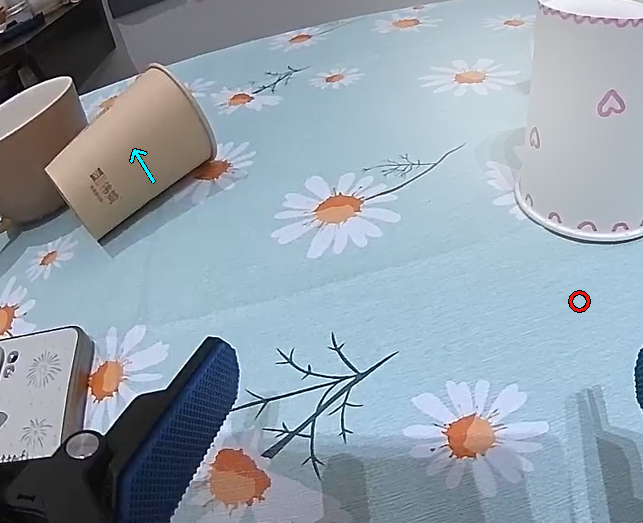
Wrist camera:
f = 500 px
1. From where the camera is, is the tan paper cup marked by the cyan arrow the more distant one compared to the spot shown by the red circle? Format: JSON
{"value": true}
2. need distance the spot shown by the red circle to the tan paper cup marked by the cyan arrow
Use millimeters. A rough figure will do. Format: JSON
{"value_mm": 222}
